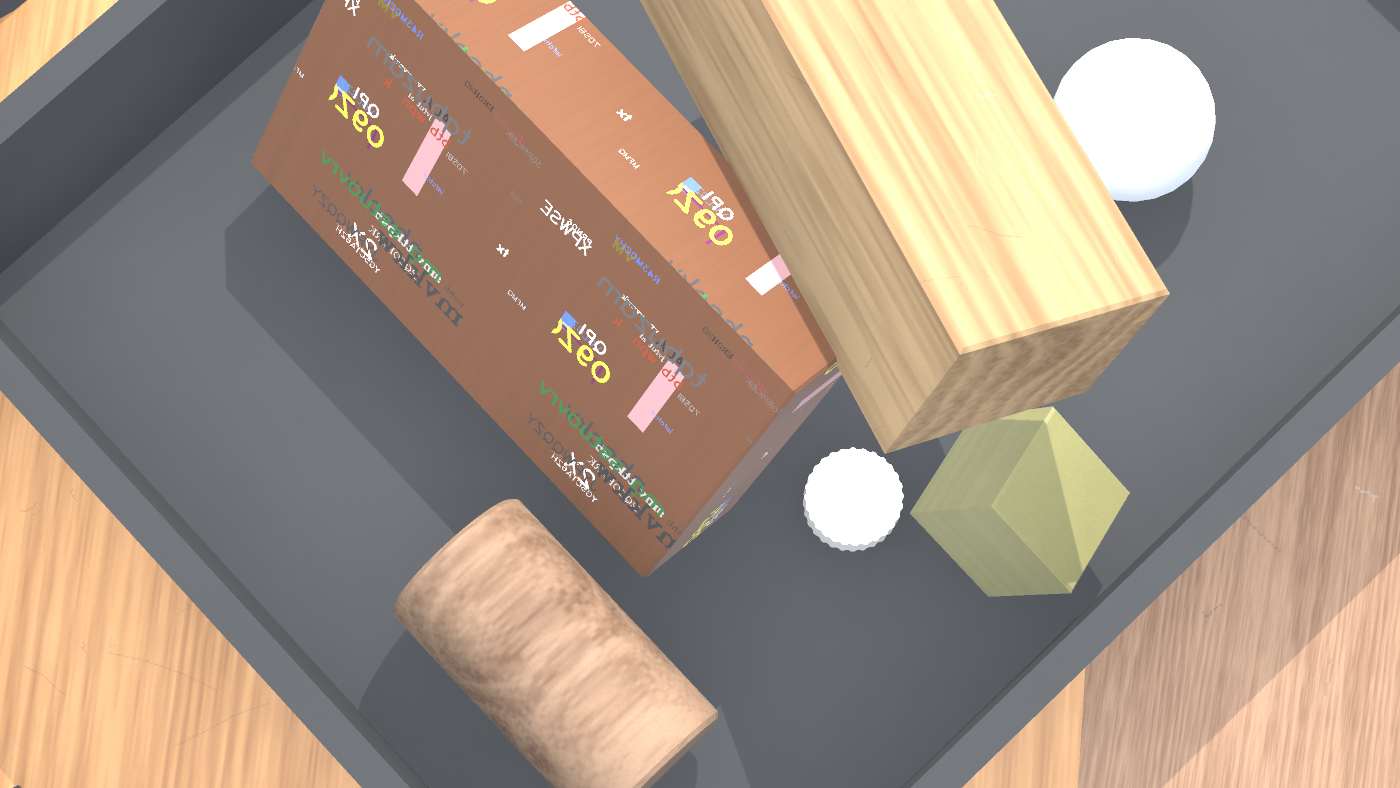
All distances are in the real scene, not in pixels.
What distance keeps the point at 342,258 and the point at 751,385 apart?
0.14m

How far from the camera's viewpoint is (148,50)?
2.285ft

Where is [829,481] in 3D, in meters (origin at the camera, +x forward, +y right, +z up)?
(0.716, 0.036, -0.024)

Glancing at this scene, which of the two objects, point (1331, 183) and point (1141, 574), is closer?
point (1141, 574)

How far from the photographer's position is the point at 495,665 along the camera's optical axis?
676mm

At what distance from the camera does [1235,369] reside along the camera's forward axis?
73.5cm

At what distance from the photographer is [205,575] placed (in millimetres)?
651

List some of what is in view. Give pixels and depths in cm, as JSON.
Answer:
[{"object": "cylinder", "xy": [551, 656], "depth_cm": 67.3}, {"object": "box", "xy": [555, 250], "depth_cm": 66.1}]

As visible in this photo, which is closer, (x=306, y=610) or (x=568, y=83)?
(x=568, y=83)

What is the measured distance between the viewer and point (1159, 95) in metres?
0.70

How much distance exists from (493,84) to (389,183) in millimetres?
57

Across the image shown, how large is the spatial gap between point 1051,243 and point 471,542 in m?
0.17

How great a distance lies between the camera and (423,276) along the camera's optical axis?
0.70m

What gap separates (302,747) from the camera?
717 millimetres

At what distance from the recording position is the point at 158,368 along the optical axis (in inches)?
28.93

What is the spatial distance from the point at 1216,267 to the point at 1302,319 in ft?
0.09

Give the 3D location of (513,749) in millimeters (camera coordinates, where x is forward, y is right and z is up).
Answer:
(714, -52, -99)

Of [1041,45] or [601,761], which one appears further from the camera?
[1041,45]
